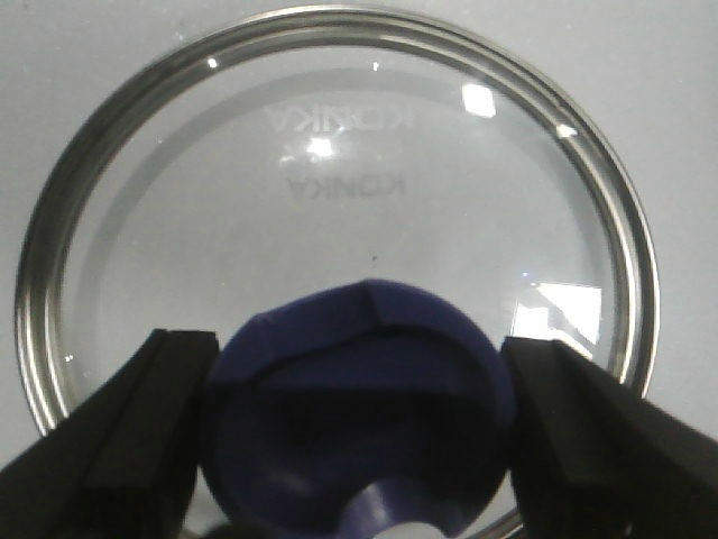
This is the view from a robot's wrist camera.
lens-to-point at (101, 21) distance - 14.7 cm
camera-to-point at (450, 305) distance - 9.5 cm
the point at (680, 313) depth - 16.7 cm
the point at (690, 182) z distance from camera - 16.0 cm
the point at (307, 194) camera distance - 15.7 cm
the point at (28, 365) depth from viewpoint - 15.3 cm
depth at the point at (557, 174) - 15.7 cm
